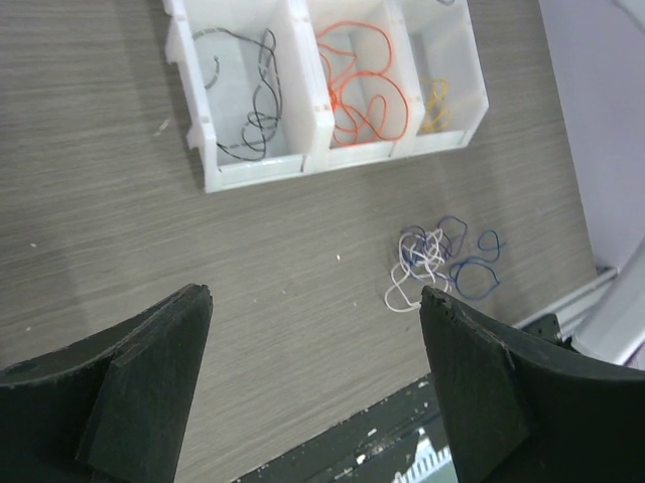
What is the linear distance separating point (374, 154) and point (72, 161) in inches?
12.28

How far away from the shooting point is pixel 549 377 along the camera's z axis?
6.6 cm

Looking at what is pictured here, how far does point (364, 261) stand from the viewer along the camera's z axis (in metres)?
0.498

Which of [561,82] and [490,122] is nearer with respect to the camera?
[490,122]

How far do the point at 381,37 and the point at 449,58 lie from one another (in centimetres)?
12.1

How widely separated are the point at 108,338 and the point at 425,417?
20.50 inches

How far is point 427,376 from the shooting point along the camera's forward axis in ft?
1.753

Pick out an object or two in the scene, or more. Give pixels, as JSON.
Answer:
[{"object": "yellow cable", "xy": [435, 105]}, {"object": "red-orange cable", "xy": [358, 81]}, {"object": "black cable", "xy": [255, 102]}]

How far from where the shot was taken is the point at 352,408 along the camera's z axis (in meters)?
0.480

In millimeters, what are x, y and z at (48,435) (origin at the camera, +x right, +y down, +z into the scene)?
(-42, 29, 60)

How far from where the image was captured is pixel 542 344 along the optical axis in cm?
8.6

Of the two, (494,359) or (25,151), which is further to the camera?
(25,151)

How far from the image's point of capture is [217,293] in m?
0.415

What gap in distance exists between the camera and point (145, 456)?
93mm

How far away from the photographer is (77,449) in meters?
0.067

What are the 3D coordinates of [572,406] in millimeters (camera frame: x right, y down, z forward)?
(38, 25, 60)

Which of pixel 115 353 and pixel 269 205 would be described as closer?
pixel 115 353

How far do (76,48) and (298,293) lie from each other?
328mm
